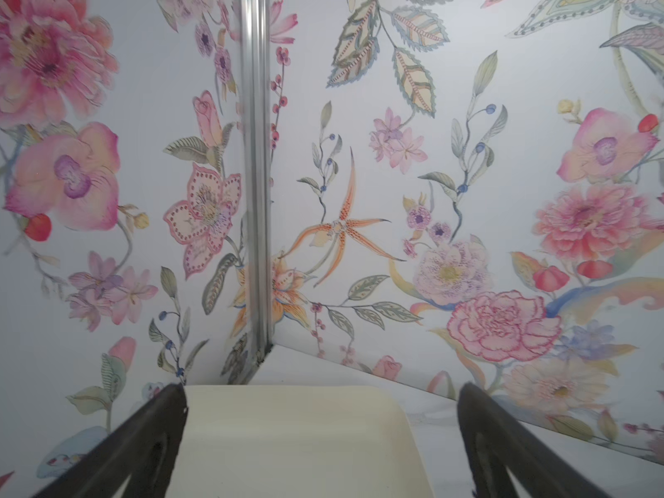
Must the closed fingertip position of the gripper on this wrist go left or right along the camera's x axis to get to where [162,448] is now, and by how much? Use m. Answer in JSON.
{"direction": "left", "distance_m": 0.047}

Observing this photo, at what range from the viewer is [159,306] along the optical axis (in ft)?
1.196

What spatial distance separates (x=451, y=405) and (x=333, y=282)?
292 millimetres

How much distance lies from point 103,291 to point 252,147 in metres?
0.293

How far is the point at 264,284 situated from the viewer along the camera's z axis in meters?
0.571

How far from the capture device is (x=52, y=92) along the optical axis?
0.220 meters

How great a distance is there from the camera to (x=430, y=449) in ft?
1.442

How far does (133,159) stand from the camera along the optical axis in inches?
11.62

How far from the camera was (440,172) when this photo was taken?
427mm

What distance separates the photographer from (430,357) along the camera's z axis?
20.98 inches

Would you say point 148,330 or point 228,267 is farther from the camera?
point 228,267

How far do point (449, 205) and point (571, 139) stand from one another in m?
0.163

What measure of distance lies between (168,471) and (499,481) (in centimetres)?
9.8

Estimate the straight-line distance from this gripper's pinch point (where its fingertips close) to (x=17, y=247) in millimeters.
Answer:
288

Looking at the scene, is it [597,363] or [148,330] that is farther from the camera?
[597,363]

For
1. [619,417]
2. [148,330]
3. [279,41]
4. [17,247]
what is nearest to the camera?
[17,247]

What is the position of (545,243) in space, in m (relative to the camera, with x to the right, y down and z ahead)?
(0.311, -0.008, 0.418)

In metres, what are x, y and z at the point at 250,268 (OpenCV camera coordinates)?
(-0.164, 0.036, 0.553)

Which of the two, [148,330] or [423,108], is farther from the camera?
[423,108]

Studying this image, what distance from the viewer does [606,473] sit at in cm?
43.3

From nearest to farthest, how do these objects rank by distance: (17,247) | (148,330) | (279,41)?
(17,247) < (148,330) < (279,41)

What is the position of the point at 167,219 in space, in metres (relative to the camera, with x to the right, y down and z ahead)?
(-0.212, -0.036, 0.352)

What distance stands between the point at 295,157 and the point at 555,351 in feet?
1.704

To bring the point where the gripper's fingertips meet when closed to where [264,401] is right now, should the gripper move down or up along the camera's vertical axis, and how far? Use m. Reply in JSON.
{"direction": "down", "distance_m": 0.169}

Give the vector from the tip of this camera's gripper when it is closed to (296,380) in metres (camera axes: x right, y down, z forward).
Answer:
(-0.064, 0.184, 0.436)

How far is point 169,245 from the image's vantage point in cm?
36.1

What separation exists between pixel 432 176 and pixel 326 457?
42.0 cm
